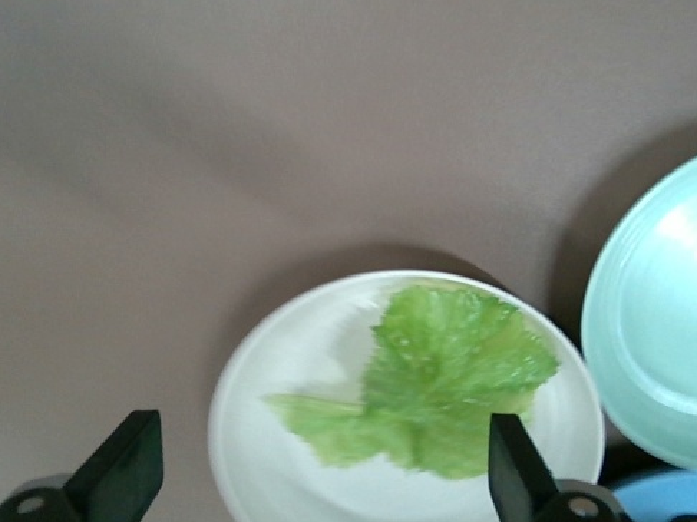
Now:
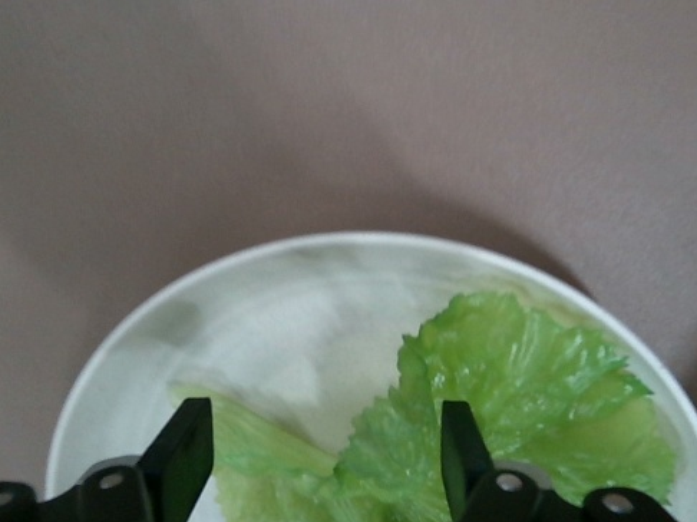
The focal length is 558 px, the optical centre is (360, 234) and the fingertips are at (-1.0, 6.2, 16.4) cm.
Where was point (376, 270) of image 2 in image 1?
[346, 297]
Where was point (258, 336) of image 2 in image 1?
[300, 354]
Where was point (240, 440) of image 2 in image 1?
[311, 415]
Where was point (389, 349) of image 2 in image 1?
[372, 335]
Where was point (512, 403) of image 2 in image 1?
[445, 340]
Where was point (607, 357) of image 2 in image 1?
[481, 299]
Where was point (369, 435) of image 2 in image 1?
[372, 384]
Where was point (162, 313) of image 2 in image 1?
[247, 362]
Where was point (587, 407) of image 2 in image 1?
[488, 328]
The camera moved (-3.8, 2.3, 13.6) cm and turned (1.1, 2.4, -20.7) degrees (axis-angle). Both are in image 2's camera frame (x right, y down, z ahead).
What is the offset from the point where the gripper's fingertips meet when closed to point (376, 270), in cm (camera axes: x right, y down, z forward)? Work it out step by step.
Same point in image 1: (346, 297)
Lens distortion: small
Without the rotation = (346, 297) rotated by (-1.1, -2.4, 20.7) degrees = (300, 295)
Disparity in x = 300 − 376 = -76 px
Pixels from centre = 300 − 360 = -60 px
Depth = (focal length × move right − pixels from centre × move ahead) / disparity = (558 × (-3.8) − (-60) × 13.6) / (-76) = (-2120.4 − (-816)) / (-76) = -1304.4 / (-76) = 17.2 cm
Right of the camera = (x − centre x) × depth / focal length = (376 − 360) × 17.2 / 558 = 0.5 cm
Down from the camera = (y − centre y) × depth / focal length = (270 − 234) × 17.2 / 558 = 1.1 cm
Offset = (right, down, depth) − fingertips = (0.5, 1.1, 17.2) − (-1.0, 6.2, 16.4) = (1.5, -5.1, 0.8) cm
If I closed now, would that point be between the fingertips? no
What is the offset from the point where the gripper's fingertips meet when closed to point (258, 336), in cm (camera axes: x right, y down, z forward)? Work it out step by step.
Same point in image 1: (300, 354)
Lens distortion: small
Without the rotation = (300, 354) rotated by (-1.1, -2.4, 20.7) degrees = (235, 332)
Disparity in x = 235 − 258 = -23 px
Pixels from centre = 235 − 360 = -125 px
Depth = (focal length × move right − pixels from centre × move ahead) / disparity = (558 × (-3.8) − (-125) × 13.6) / (-23) = (-2120.4 − (-1700)) / (-23) = -420.4 / (-23) = 18.3 cm
Right of the camera = (x − centre x) × depth / focal length = (258 − 360) × 18.3 / 558 = -3.3 cm
Down from the camera = (y − centre y) × depth / focal length = (336 − 234) × 18.3 / 558 = 3.3 cm
Offset = (right, down, depth) − fingertips = (-3.3, 3.3, 18.3) − (-1.0, 6.2, 16.4) = (-2.3, -2.9, 1.9) cm
If I closed now, would that point be between the fingertips? no
